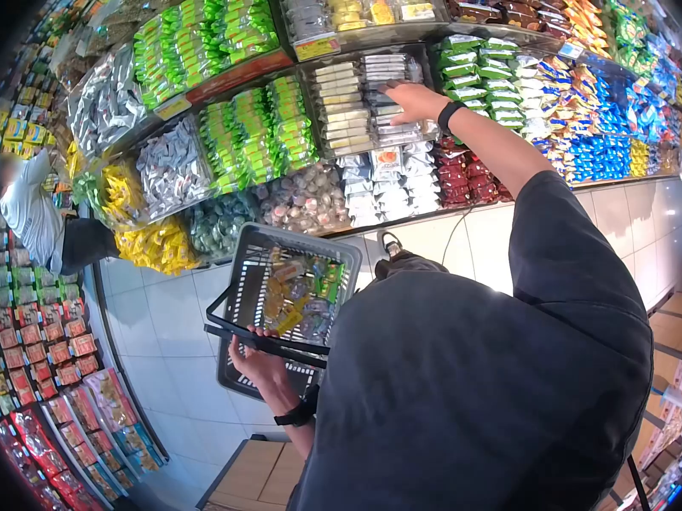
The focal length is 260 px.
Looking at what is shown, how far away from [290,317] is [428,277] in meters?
0.583

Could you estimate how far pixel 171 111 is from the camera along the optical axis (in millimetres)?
397

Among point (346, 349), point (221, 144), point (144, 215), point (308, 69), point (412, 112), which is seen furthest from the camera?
point (144, 215)

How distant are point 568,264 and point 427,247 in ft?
4.114

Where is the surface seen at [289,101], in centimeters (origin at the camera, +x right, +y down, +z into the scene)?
(-13.0, -37.6, 55.6)

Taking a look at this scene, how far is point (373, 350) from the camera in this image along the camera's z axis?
32.1 centimetres

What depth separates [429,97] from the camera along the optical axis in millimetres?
416

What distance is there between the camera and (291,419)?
16.26 inches

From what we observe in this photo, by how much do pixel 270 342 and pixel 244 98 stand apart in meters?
0.585

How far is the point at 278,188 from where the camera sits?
84.0 cm

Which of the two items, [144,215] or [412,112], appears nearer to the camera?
[412,112]

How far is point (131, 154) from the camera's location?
0.576 metres

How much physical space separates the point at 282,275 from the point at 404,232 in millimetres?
832

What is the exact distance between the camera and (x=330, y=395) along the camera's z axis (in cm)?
35.1

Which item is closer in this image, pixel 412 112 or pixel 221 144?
pixel 412 112

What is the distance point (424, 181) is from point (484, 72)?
1.261ft

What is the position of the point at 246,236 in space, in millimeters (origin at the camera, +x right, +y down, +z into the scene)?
(-254, -50, 676)

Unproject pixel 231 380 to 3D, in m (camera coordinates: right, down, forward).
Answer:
(-0.327, 0.368, 0.664)

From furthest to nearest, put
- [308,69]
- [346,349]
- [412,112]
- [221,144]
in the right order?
1. [221,144]
2. [308,69]
3. [412,112]
4. [346,349]

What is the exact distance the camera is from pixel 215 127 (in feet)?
1.879

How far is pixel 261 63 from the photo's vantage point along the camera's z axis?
47.9 cm

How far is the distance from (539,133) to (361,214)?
589mm
